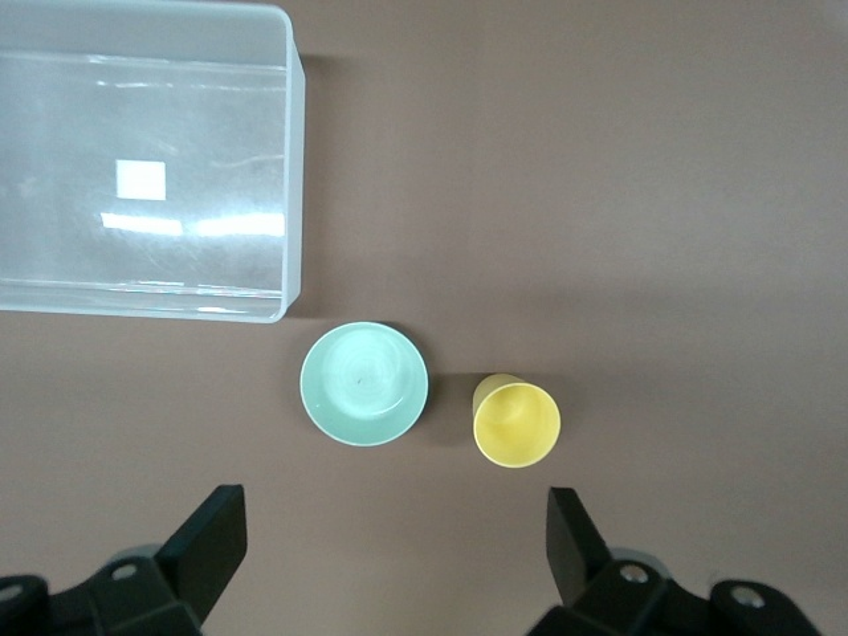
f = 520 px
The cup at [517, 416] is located 35.9 cm from the end effector's fingertips.
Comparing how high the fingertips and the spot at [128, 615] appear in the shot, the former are higher.
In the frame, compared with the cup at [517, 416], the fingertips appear lower.
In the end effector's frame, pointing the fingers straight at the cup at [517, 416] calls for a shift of 9.8 cm to the right and 6.0 cm down.
